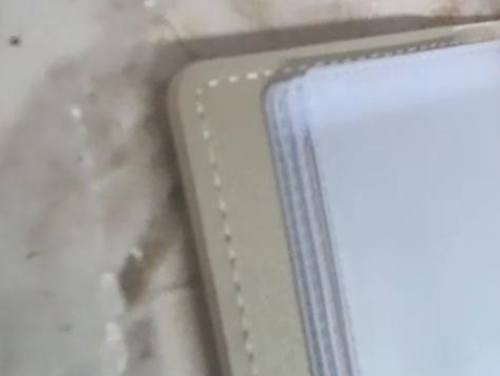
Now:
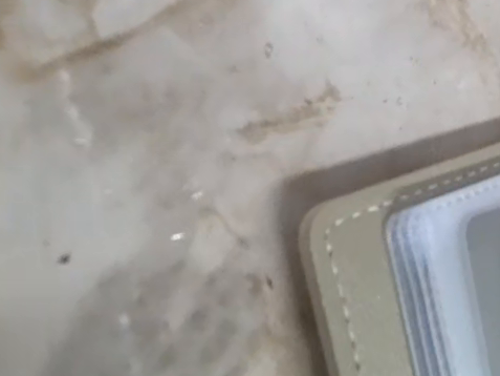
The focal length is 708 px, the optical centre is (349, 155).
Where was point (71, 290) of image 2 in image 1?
[23, 73]
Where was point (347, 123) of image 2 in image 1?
out of view
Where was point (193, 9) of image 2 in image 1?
out of view
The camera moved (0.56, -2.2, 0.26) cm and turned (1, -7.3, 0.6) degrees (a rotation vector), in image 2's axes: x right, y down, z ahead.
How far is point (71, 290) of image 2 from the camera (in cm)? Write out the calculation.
Match in image 1: (23, 73)
Lens distortion: small, but non-square pixels can throw off triangulation
Depth by eye ≈ 8.4 cm
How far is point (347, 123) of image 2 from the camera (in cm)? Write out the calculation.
Match in image 1: out of view, so can't triangulate
Depth by eye ≈ 11.0 cm
